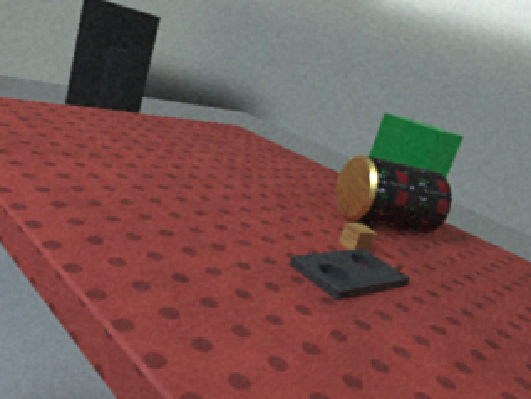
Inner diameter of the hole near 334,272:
2.5 cm
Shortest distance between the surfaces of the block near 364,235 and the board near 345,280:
0.5 cm
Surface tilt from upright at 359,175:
0 degrees
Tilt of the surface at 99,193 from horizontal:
0 degrees
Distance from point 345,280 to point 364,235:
9.1 cm
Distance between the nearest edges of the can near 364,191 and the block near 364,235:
4.1 cm
